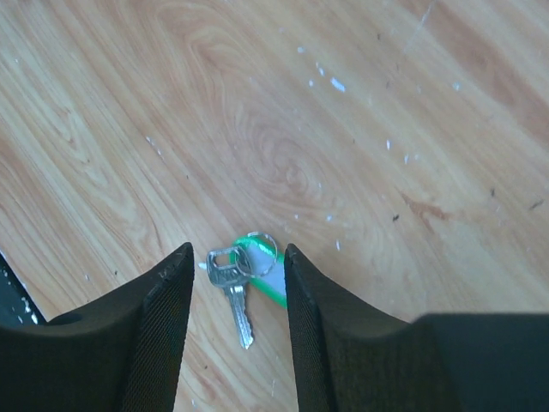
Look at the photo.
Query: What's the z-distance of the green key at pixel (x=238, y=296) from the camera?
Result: 18.8 cm.
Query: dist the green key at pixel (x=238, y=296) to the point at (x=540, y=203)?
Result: 14.7 cm.
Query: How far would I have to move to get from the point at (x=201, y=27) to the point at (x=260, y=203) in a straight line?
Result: 10.0 cm.
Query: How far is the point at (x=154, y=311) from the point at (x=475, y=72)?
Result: 17.4 cm.
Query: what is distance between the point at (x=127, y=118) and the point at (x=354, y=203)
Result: 13.2 cm.
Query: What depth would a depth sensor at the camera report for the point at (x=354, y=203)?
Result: 18.4 cm.
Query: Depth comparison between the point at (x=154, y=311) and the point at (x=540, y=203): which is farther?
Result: The point at (x=540, y=203).
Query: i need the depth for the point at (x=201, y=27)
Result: 19.5 cm.
